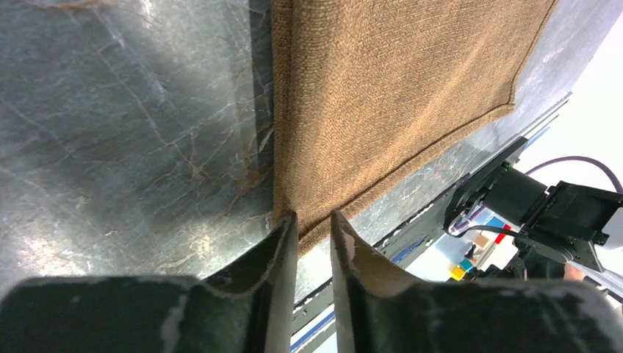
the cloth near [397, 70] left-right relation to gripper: right
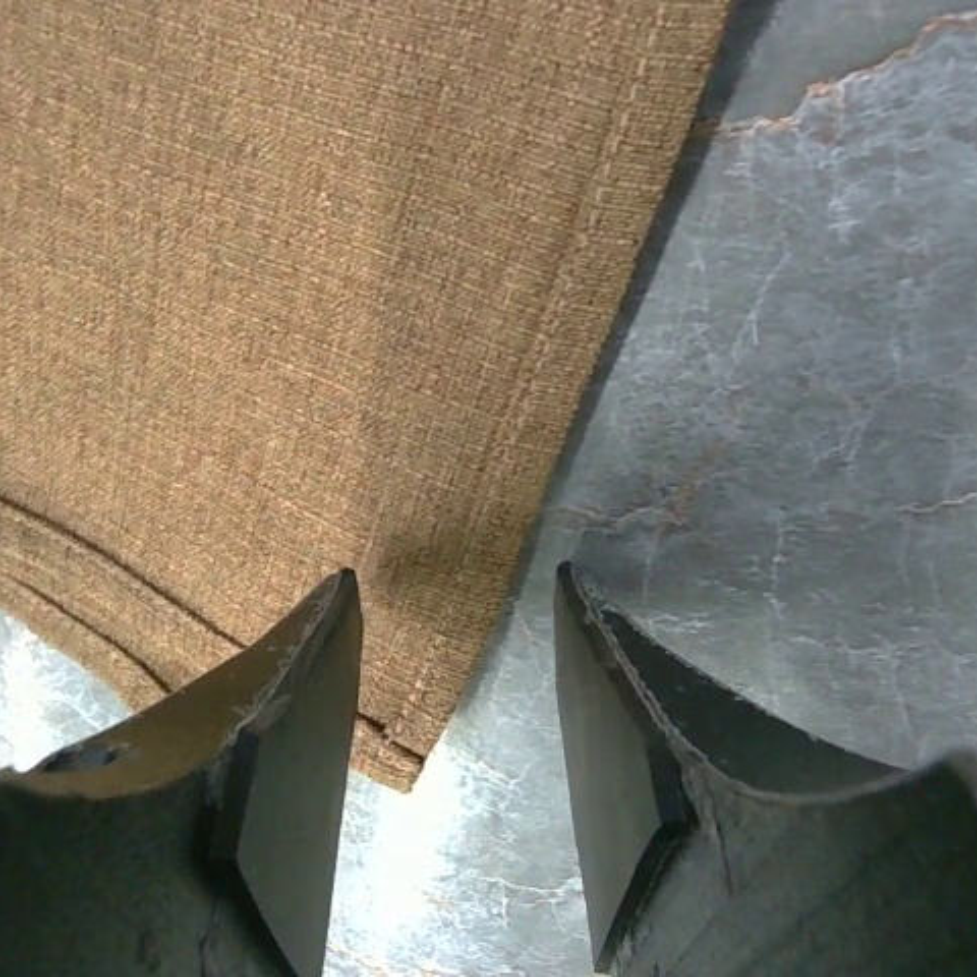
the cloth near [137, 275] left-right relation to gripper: left
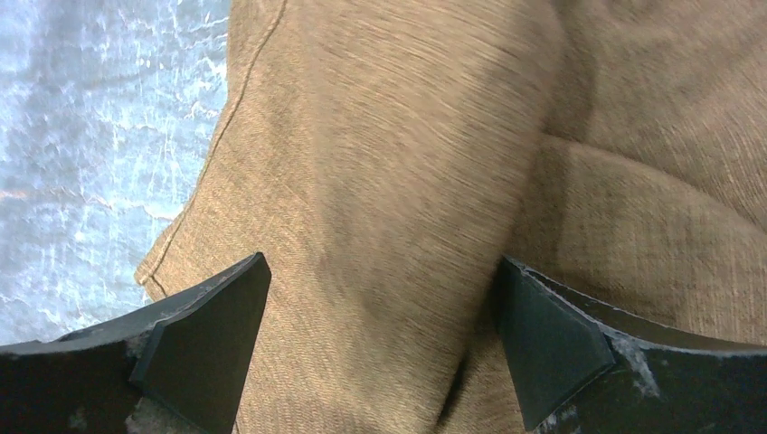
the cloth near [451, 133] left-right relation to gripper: right
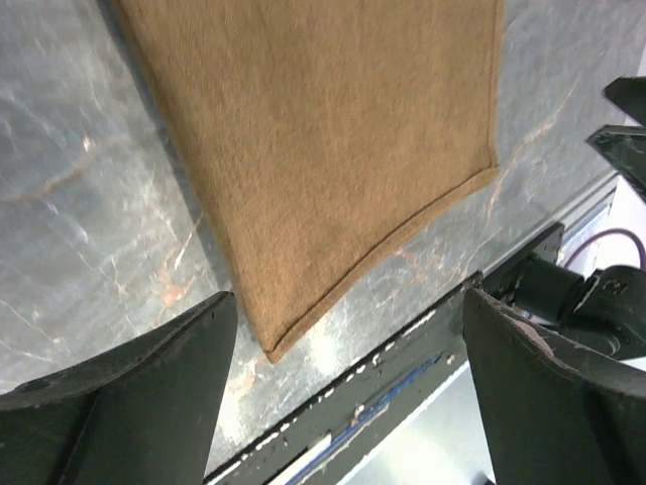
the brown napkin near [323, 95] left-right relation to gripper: left
